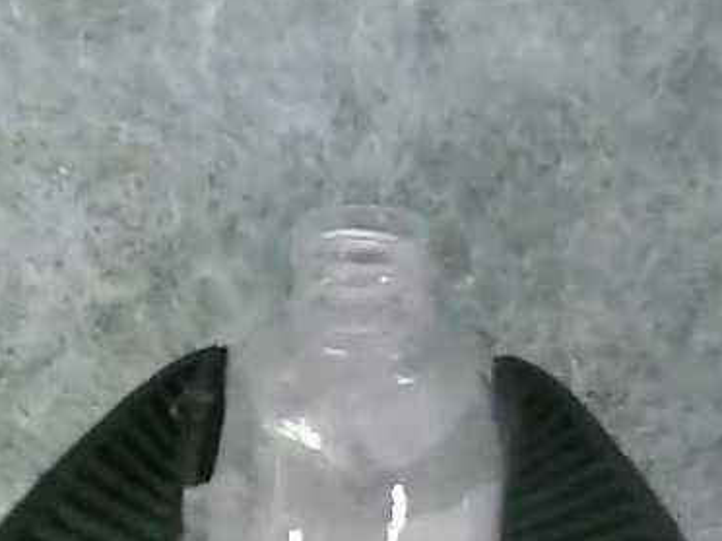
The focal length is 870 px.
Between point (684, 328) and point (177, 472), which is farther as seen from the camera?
point (684, 328)

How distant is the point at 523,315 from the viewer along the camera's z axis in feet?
0.478

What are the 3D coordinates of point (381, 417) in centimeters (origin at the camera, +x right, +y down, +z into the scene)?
(0.3, 2.2, 13.1)

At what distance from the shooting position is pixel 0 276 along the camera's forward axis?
0.140m

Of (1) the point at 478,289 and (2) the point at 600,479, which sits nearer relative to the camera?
(2) the point at 600,479

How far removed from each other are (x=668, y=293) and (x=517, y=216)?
30mm

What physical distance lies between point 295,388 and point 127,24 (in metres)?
0.059

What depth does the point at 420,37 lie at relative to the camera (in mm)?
131

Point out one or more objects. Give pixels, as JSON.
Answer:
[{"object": "uncapped bottle", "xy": [358, 501]}]

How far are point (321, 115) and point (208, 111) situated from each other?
1.7 cm

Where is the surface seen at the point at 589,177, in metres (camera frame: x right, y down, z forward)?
(0.037, -0.015, 0.139)

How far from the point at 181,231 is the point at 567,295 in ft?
0.210

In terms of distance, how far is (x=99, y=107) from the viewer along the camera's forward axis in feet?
0.433

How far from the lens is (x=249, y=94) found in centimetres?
13.3

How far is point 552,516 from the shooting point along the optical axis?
10.0 centimetres

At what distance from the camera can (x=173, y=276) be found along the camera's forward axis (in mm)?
141

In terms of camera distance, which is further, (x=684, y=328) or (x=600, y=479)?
(x=684, y=328)

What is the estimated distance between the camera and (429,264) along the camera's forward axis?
0.140 metres
